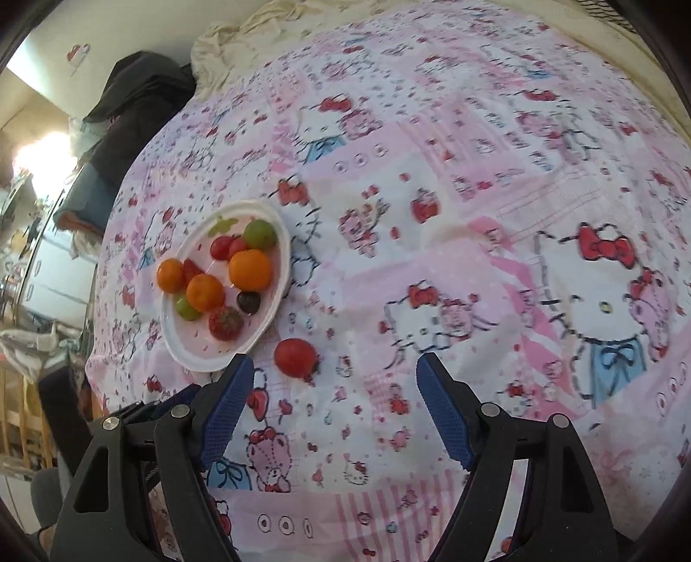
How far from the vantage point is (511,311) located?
149 mm

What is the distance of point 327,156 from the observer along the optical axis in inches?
10.64

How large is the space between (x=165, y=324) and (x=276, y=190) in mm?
212

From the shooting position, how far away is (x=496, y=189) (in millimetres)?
177

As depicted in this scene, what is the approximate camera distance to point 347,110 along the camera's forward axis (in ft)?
0.945

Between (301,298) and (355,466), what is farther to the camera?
(301,298)

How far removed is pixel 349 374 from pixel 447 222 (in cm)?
14.0

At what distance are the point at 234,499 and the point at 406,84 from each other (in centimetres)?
50.8

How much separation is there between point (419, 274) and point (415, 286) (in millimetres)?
10

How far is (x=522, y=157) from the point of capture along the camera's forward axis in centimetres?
17.0

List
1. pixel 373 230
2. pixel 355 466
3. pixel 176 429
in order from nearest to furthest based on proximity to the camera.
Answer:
pixel 176 429
pixel 355 466
pixel 373 230

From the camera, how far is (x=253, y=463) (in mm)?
190

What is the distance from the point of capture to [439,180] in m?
0.204

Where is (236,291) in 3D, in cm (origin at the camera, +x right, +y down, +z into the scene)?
(-10.8, 0.4, 28.2)

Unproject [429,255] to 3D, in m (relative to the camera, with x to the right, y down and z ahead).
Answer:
(0.073, -0.025, 0.195)

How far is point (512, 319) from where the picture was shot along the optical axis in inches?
5.81

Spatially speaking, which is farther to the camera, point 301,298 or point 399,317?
point 301,298
